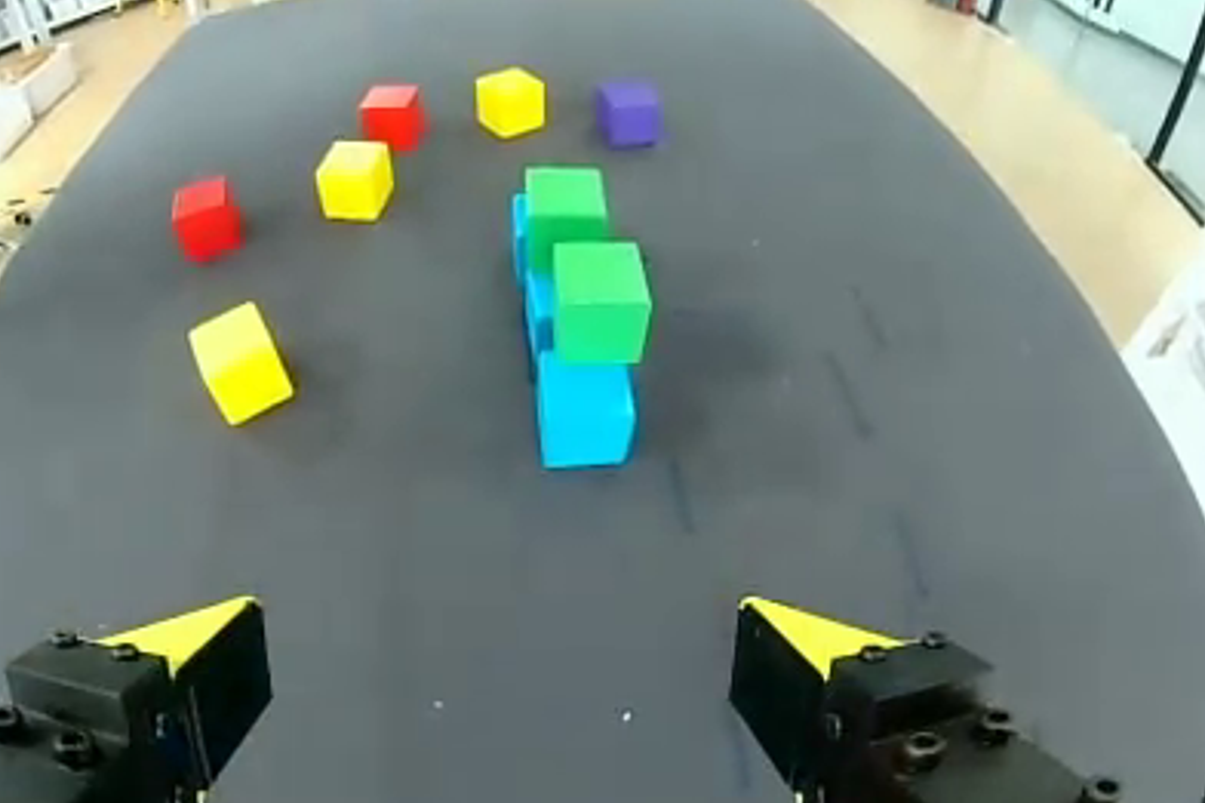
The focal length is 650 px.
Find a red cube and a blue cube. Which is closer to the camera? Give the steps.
Red cube: pixel (207, 219), depth: about 29.7 cm
Blue cube: pixel (582, 395), depth: about 21.4 cm
Depths: 21.4 < 29.7
Closer: blue cube
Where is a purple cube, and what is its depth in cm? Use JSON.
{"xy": [631, 109], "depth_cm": 34.5}
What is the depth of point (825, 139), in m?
0.38
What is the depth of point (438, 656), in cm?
18.9
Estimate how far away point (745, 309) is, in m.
0.28
